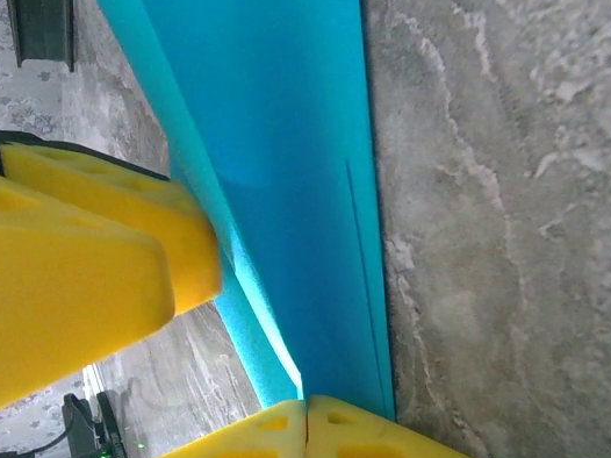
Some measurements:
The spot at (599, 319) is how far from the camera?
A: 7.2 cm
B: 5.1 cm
B: 5.1 cm

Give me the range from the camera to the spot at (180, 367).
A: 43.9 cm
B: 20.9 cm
B: 20.9 cm

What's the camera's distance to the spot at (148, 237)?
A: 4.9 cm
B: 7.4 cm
B: 7.4 cm

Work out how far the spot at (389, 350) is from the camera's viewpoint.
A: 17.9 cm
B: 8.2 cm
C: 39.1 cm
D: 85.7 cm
B: 8.2 cm

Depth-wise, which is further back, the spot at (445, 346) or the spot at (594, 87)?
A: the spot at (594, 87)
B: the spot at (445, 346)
B: the spot at (445, 346)

